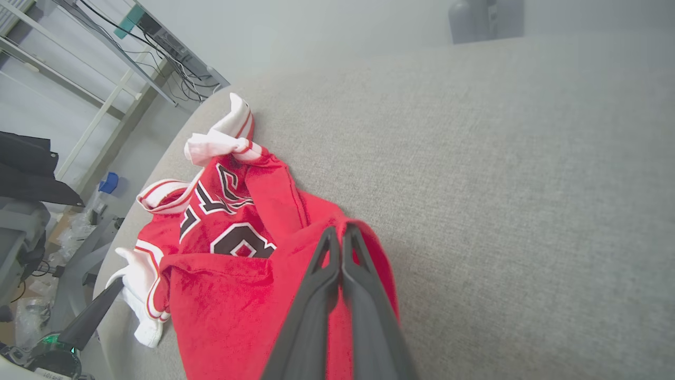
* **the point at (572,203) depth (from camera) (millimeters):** 129
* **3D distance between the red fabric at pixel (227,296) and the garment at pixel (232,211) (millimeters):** 67
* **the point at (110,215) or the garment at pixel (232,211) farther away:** point at (110,215)
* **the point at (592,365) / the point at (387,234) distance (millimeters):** 112
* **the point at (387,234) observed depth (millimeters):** 172
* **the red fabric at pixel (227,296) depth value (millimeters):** 188
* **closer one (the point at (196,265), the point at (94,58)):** point at (196,265)
